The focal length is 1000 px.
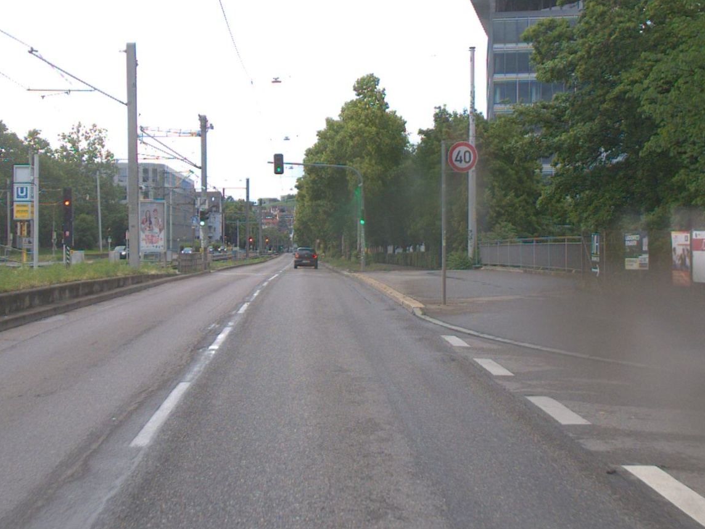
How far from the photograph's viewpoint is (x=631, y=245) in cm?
2366

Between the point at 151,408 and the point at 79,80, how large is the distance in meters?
25.5

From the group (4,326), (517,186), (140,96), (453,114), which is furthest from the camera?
(453,114)

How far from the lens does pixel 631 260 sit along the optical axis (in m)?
23.8

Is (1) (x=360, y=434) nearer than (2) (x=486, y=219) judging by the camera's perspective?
Yes

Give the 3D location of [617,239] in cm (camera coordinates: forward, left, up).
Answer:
(2542, -670, 60)

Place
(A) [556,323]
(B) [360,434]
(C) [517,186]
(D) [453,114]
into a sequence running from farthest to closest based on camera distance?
(D) [453,114]
(C) [517,186]
(A) [556,323]
(B) [360,434]

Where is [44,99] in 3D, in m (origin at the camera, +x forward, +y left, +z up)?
(31.98, 10.01, 5.10)

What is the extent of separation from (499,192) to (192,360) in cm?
4308

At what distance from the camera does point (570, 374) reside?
11.5 meters

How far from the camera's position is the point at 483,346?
14.4 meters

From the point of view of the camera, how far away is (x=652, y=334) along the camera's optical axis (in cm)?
1581

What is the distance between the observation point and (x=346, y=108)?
7284 cm

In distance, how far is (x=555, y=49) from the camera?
89.4 feet

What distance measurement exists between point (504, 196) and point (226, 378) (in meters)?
46.6

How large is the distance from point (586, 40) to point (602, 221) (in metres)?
4.30

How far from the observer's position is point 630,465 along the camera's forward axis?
6.95 metres

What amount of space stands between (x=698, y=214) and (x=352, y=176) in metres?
35.9

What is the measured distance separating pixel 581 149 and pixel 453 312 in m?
8.63

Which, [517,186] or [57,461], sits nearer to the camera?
[57,461]

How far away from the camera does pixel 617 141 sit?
26.3 meters

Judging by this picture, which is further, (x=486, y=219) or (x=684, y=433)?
(x=486, y=219)

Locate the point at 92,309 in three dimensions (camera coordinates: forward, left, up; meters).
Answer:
(20.11, 5.28, -0.87)
